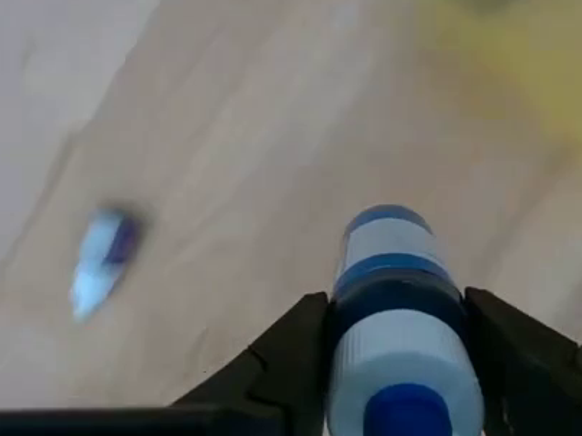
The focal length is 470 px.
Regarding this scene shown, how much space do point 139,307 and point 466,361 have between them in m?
0.191

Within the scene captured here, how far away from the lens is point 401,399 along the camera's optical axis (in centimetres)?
7.7

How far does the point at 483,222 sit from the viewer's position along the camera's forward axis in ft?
0.710

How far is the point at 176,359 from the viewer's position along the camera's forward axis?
0.791 feet

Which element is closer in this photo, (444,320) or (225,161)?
(444,320)

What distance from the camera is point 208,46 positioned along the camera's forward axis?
0.719 ft

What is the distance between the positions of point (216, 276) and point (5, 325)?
0.353 feet

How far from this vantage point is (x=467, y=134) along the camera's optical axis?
0.212 m

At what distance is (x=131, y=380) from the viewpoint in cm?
24.5

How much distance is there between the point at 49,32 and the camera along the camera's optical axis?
8.86 inches

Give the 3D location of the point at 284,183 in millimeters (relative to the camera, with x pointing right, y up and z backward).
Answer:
(-2, 16, -225)

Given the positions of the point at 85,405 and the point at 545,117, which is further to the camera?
the point at 85,405

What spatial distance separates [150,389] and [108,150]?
0.120m

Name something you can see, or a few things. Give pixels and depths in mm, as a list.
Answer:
- blue food coloring bottle (398, 335): 82 mm
- small purple bottle (101, 259): 219 mm

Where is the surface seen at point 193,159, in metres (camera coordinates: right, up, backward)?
(-0.045, 0.028, -0.227)

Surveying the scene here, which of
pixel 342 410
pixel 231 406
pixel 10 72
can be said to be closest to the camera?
pixel 231 406

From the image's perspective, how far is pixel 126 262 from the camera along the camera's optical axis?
0.226 metres
